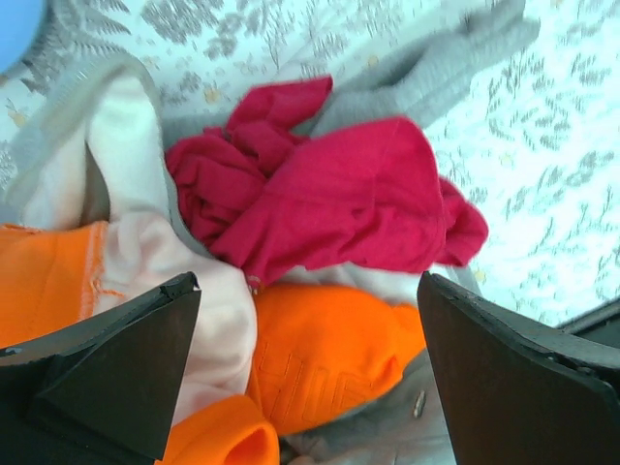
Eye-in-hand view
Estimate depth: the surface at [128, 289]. 21.6cm
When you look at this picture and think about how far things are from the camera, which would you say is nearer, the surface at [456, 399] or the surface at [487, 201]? the surface at [456, 399]
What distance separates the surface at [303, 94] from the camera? 31.7cm
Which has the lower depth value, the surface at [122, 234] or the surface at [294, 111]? the surface at [122, 234]
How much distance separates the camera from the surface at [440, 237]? 30.4cm
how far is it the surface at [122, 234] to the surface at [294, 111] 16.9cm
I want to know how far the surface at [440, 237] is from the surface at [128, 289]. 22.7cm
